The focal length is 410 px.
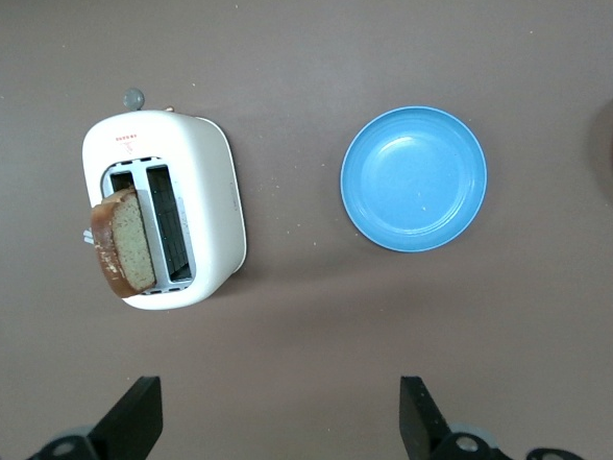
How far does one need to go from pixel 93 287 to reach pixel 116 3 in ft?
1.379

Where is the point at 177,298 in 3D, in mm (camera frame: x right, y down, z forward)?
(-145, 78, 456)

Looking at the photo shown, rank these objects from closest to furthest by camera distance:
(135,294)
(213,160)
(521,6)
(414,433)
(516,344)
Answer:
(414,433), (135,294), (213,160), (521,6), (516,344)

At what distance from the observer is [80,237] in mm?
624

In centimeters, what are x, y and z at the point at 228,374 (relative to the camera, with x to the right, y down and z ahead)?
(-12.5, 23.4, 64.9)

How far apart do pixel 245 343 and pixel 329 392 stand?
0.156 metres

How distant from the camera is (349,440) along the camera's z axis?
654mm

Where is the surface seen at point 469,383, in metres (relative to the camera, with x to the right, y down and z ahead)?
(0.254, 0.239, 0.623)

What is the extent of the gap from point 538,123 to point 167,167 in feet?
1.612

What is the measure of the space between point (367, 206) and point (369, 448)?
0.398 m

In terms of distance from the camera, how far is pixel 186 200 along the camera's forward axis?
0.438 metres

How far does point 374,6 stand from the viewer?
54.0cm

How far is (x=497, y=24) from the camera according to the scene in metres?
0.534

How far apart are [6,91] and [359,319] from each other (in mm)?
624

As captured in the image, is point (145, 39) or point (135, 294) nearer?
point (135, 294)

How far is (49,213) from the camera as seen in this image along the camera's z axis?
0.621 metres

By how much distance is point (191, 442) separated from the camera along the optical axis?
0.676 metres

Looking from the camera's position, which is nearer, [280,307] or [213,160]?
[213,160]

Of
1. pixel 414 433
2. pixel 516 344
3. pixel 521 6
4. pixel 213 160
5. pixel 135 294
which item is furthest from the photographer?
pixel 516 344

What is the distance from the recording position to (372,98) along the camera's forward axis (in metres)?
0.561

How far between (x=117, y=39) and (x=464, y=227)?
55.6cm

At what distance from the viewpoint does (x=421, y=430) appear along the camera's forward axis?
0.386 feet

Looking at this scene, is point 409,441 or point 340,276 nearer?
point 409,441
